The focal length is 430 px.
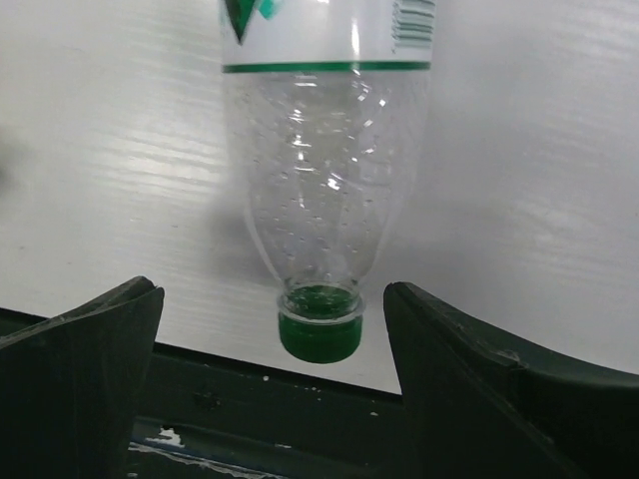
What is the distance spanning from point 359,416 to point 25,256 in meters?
0.183

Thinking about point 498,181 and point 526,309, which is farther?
point 526,309

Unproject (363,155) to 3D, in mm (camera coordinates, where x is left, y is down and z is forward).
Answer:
(-12, -24, 126)

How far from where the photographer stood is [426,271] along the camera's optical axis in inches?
7.60

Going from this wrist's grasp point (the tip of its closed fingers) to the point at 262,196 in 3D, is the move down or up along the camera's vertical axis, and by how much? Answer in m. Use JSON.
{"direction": "up", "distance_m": 0.031}

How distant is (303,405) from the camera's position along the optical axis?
0.220m

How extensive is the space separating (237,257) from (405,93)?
0.105 metres

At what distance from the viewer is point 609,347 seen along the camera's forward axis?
205 millimetres

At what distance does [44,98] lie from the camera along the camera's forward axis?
0.551ft

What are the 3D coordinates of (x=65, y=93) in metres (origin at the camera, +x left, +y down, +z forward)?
(0.105, -0.061, 0.167)

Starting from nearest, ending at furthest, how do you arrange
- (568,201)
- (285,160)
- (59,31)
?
(285,160) → (59,31) → (568,201)

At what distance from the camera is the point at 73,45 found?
0.161m

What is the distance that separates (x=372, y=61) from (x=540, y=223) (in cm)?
11.4

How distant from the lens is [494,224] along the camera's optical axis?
0.607 feet

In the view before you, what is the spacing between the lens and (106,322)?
10.2cm

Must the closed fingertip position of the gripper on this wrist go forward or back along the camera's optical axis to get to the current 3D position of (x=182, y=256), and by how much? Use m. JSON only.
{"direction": "forward", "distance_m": 0.044}

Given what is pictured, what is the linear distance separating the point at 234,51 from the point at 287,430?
0.189 m

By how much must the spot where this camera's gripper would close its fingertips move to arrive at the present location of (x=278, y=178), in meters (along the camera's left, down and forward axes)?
(-0.005, -0.036, -0.022)

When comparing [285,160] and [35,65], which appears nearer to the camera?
[285,160]

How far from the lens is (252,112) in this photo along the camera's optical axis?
119mm

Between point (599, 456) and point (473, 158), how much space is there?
132mm

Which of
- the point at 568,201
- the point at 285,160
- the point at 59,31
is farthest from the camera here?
the point at 568,201

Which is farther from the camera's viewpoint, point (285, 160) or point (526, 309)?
point (526, 309)

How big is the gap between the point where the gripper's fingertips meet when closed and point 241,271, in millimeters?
50

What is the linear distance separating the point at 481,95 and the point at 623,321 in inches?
4.72

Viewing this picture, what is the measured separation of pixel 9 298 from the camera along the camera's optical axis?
0.664 feet

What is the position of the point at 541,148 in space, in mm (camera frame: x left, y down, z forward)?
(-85, -35, 174)
